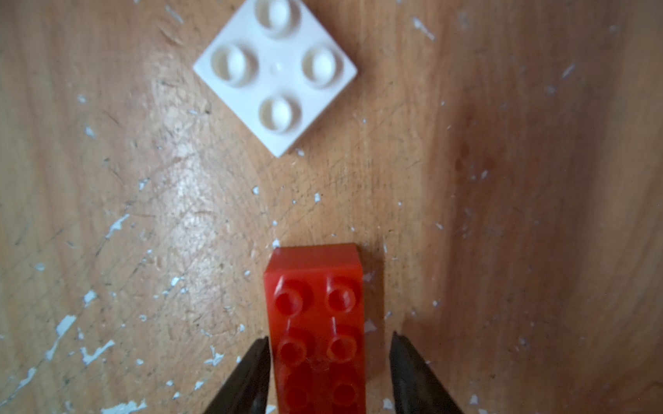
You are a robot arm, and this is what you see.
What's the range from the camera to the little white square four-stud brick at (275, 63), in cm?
around 7.0 cm

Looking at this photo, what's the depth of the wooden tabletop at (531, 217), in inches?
around 4.0 in

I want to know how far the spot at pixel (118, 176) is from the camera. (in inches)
around 3.7 in

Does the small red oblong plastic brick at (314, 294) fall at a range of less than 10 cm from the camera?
yes

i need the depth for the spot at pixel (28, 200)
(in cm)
around 9.5 cm

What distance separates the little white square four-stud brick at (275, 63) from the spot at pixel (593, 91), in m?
around 0.109 m

